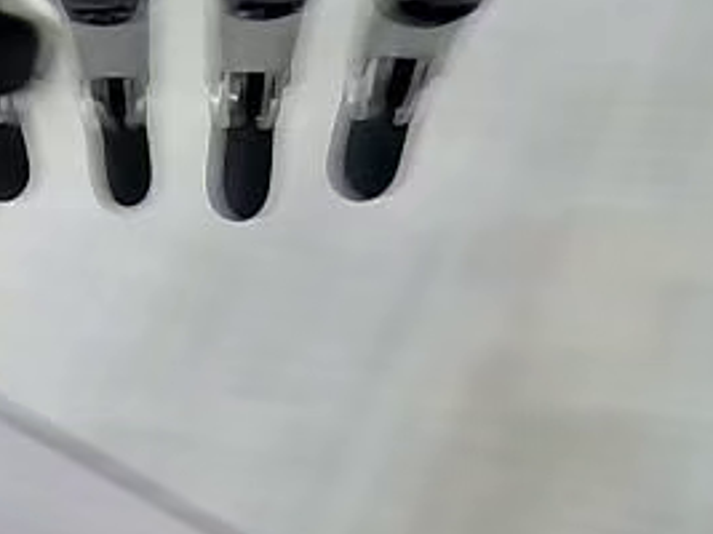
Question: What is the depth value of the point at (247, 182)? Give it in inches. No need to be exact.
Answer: 8 inches

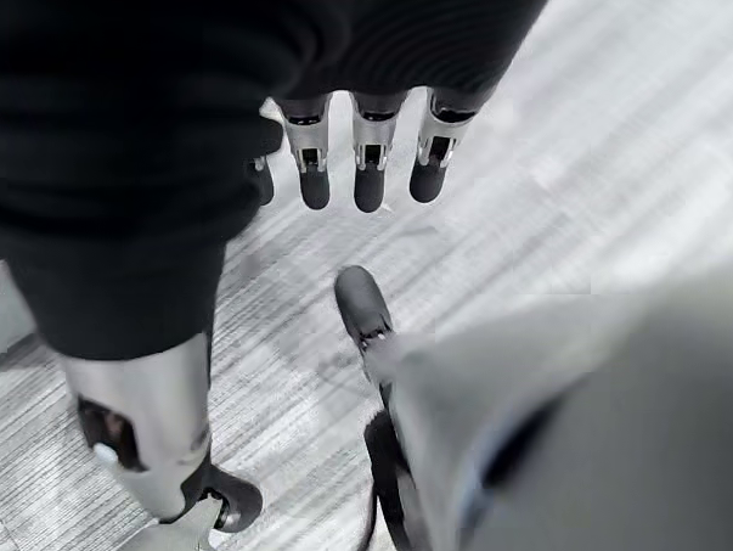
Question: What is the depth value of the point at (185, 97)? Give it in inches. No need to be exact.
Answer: 2 inches

